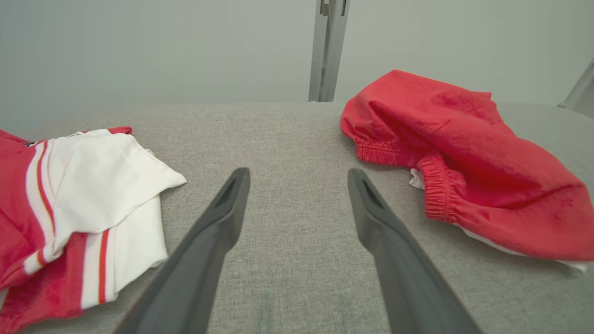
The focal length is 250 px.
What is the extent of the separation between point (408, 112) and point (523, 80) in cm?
89.6

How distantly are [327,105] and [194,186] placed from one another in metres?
0.260

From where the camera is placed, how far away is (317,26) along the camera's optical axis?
58.8 cm

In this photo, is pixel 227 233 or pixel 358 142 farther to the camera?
pixel 358 142

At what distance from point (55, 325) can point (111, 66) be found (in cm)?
61.4

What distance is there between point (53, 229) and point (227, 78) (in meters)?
0.535

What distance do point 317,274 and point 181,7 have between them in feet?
1.991

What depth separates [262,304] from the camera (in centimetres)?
15.4

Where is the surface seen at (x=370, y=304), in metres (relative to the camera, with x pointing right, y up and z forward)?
(0.048, -0.089, 0.159)

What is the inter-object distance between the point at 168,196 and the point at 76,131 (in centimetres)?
20.3

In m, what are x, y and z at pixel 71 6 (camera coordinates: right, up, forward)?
(-0.473, 0.339, 0.469)

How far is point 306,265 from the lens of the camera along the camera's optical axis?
0.574 feet

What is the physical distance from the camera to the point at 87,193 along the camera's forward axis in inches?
7.04

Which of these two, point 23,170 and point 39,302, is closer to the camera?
point 39,302

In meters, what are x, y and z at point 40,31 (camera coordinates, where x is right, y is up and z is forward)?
(-0.560, 0.296, 0.481)

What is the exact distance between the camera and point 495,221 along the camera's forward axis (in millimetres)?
186

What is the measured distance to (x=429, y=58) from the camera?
2.254 ft

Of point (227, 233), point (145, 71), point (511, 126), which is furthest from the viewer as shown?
point (145, 71)

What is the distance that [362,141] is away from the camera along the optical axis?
0.254 meters

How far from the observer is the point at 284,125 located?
1.067ft

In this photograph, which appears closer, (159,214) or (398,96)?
(159,214)

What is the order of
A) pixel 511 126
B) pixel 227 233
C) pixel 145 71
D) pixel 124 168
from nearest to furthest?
pixel 227 233 < pixel 124 168 < pixel 511 126 < pixel 145 71

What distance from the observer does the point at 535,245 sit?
170mm
